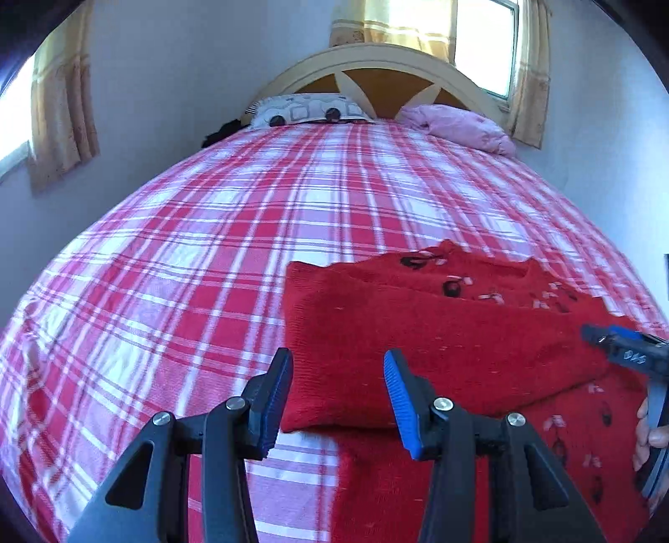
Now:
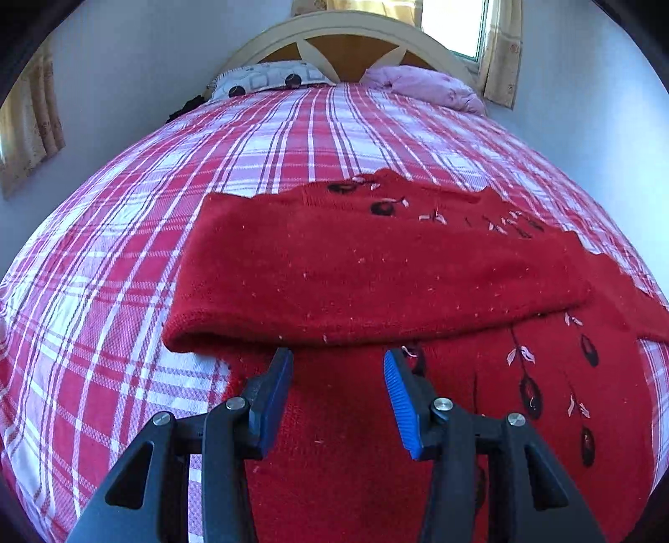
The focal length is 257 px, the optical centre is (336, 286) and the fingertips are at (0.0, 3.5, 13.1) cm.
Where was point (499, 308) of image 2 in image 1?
[543, 386]
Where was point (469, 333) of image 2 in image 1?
[520, 408]
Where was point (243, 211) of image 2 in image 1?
[333, 287]
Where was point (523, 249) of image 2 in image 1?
[563, 326]
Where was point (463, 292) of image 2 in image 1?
[518, 373]
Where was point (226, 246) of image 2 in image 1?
[324, 328]
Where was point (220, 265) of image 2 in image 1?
[322, 349]
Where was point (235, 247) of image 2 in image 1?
[334, 329]
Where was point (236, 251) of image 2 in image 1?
[336, 334]
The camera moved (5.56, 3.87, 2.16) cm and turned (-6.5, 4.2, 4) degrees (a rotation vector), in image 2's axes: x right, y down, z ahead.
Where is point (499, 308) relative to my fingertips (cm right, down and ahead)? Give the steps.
Match in image 1: (543, 386)
Lens distortion: too large to triangulate
Depth: about 15.6 cm
Right of the camera: about 11.6 cm
Down from the camera: about 1.5 cm
Offset = (right, down, depth) - fingertips = (11.6, 1.5, 15.6) - (0.0, 3.5, 13.1) = (11.6, -2.0, 2.5) cm
If I closed now, would that point be between the fingertips? no
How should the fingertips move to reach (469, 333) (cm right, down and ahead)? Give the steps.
Match in image 1: (520, 408)
Lens distortion: too large to triangulate
Depth: about 14.6 cm
Right of the camera: about 8.5 cm
Down from the camera: about 3.0 cm
Offset = (right, down, depth) - fingertips = (8.5, 3.0, 14.6) - (0.0, 3.5, 13.1) = (8.5, -0.5, 1.5) cm
If I closed now, would that point be between the fingertips? no
